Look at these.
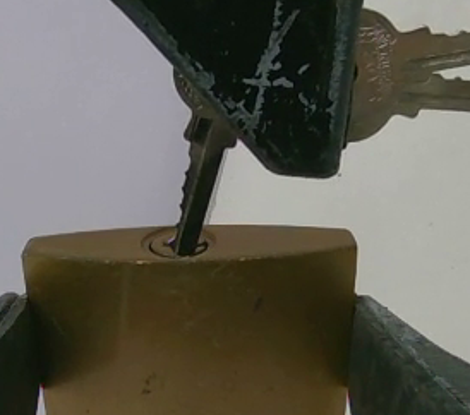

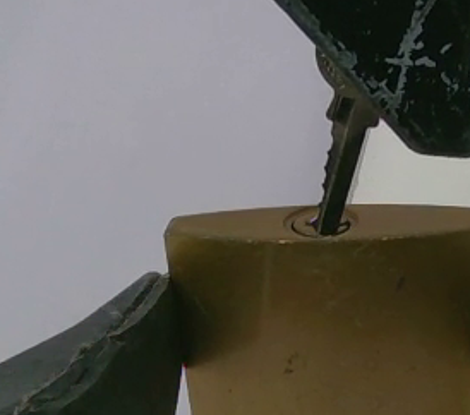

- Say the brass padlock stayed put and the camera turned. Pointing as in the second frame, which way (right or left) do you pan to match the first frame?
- Right
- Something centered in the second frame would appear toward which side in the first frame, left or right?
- Left
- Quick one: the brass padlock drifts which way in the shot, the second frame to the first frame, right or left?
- Left
